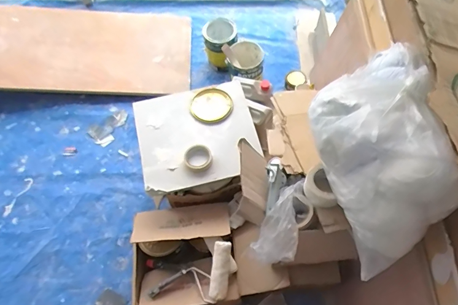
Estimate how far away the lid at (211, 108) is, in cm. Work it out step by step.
Edges: (189, 105), (233, 105)
Actual span ≈ 16.3 cm
Span in the image = 233 − 189 = 44 px
Focal length ≈ 360 px
Depth = focal length × actual span ÷ span in the image = 360 × 16.3 ÷ 44 = 133.4 cm
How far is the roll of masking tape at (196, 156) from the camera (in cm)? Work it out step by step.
Edges: (183, 158), (212, 158)
Actual span ≈ 9.8 cm
Span in the image = 212 − 183 = 29 px
Depth = focal length × actual span ÷ span in the image = 360 × 9.8 ÷ 29 = 121.7 cm
